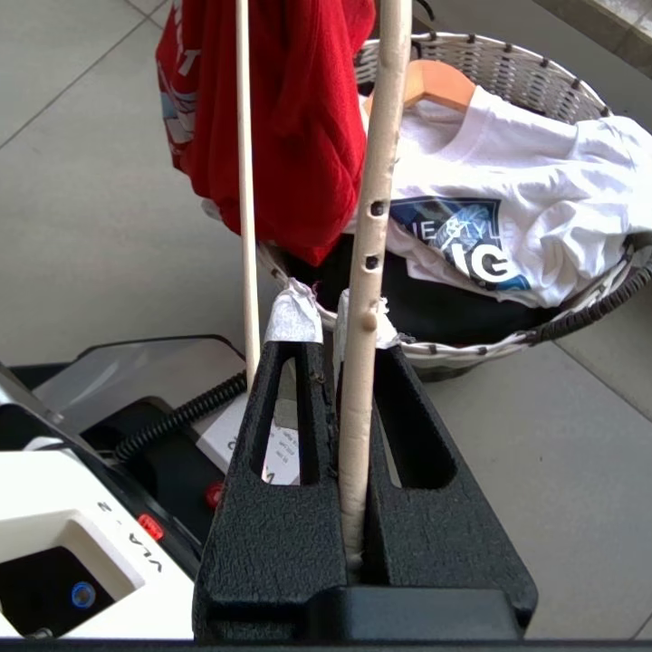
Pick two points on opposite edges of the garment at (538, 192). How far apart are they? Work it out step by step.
Actual size ≈ 18.0 cm
Opposite edges: (516, 301), (553, 121)
Apparent size = √((553 - 516)² + (301 - 121)²) = 184 px
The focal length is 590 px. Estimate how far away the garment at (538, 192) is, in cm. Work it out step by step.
Distance from the camera = focal length × actual size / apparent size = 590 × 18.0 / 184 = 57.7 cm
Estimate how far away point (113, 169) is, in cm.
98.4
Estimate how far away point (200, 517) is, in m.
0.605
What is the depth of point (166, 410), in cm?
62.8
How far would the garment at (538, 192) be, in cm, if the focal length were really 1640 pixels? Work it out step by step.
Distance from the camera = focal length × actual size / apparent size = 1640 × 18.0 / 184 = 160.4 cm
